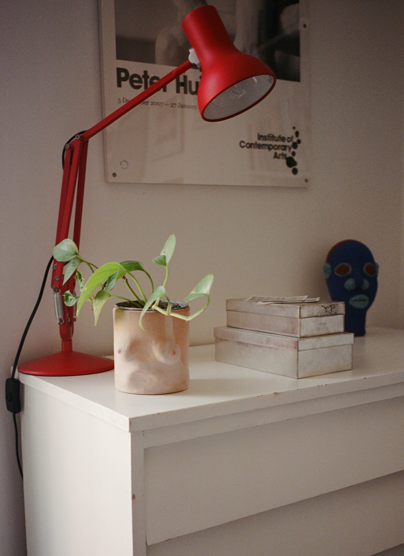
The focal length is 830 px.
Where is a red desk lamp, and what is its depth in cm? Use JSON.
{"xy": [215, 103], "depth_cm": 122.0}
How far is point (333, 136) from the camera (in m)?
1.721
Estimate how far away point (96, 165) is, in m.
1.431
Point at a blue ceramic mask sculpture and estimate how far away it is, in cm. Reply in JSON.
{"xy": [352, 282], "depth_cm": 157.9}
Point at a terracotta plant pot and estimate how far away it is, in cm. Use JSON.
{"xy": [151, 351], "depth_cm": 113.1}
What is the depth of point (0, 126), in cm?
133.8
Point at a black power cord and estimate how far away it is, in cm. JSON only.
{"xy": [15, 382], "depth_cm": 131.7}
